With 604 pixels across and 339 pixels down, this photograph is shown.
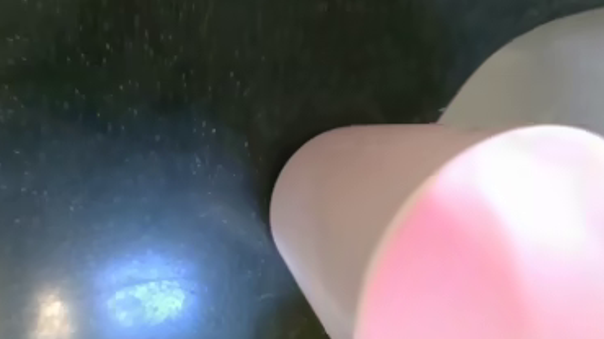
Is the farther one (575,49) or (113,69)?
(575,49)

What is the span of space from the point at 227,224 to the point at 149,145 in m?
0.04

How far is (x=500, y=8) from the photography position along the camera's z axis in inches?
8.86

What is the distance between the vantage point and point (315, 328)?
0.21 meters

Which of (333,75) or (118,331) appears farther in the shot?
(333,75)

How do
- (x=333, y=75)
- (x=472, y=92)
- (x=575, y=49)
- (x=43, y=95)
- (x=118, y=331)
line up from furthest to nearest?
(x=575, y=49), (x=472, y=92), (x=333, y=75), (x=118, y=331), (x=43, y=95)

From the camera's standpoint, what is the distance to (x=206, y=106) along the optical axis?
17.6 cm

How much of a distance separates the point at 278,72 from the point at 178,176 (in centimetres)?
5.0

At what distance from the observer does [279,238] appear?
179 mm

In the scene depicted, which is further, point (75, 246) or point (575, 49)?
point (575, 49)

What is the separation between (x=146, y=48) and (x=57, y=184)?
2.02 inches

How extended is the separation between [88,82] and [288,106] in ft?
0.23

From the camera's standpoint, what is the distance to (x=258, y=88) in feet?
0.60

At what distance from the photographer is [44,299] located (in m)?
0.16

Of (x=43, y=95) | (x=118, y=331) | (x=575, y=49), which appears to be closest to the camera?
(x=43, y=95)

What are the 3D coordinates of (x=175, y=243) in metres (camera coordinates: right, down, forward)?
(-0.044, 0.026, 0.178)

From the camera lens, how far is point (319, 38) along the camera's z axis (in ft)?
0.63

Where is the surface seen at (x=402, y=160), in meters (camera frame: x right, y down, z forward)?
(0.023, -0.002, 0.134)

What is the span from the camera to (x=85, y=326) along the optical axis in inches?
6.58

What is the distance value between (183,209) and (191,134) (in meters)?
0.03

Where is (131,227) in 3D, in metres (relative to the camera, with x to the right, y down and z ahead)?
(-0.057, 0.019, 0.170)

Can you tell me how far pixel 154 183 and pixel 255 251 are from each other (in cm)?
4.6

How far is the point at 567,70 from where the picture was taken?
247 millimetres
